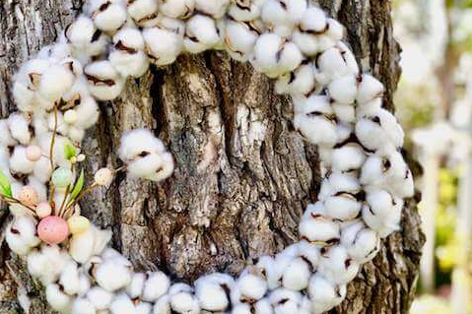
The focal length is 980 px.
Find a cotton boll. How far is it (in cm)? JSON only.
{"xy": [164, 40], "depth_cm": 98.4}
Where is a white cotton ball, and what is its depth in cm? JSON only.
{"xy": [129, 53], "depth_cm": 98.6}
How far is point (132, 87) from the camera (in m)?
1.021
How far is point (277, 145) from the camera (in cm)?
104.5
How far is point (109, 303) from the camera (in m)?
1.015
